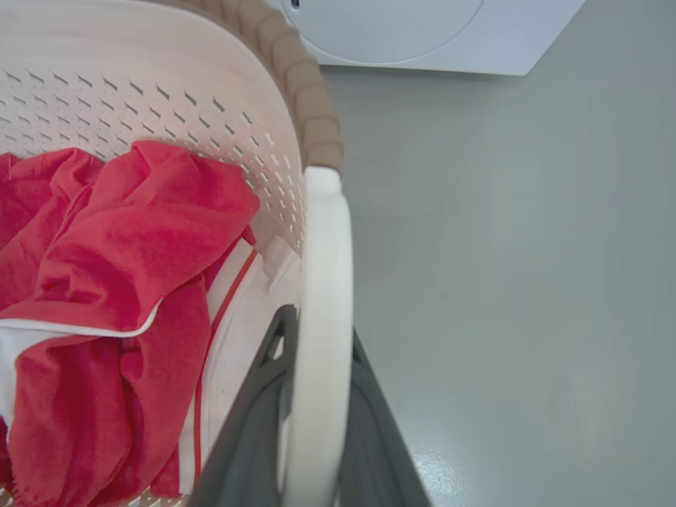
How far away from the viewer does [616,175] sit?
9.58 inches

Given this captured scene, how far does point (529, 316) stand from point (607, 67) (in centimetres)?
18.0

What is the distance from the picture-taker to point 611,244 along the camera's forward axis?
0.784ft

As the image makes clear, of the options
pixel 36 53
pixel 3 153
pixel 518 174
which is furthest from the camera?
pixel 518 174

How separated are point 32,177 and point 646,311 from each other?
15.12 inches

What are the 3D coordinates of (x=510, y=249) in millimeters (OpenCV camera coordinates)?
(114, -2, 241)

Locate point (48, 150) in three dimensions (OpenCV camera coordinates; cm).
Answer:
(-16.4, -5.9, 17.8)

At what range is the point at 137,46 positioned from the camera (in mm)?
125

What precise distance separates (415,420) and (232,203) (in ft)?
0.596

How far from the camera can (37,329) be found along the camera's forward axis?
0.120 metres

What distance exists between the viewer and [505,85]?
247mm

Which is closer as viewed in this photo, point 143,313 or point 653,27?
point 143,313

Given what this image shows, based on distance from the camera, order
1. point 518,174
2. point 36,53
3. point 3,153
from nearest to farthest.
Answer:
point 36,53 → point 3,153 → point 518,174

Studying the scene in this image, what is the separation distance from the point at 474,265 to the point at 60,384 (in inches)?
9.29

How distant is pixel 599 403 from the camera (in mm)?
230

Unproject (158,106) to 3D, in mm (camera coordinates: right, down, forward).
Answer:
(-82, -67, 149)

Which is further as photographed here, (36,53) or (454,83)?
(454,83)

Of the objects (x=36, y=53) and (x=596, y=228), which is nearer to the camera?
(x=36, y=53)

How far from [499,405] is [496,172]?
0.505 ft

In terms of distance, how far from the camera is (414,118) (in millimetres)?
249

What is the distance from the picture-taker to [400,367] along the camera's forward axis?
234 millimetres

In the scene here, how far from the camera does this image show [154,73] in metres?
0.135

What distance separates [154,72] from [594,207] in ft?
0.886
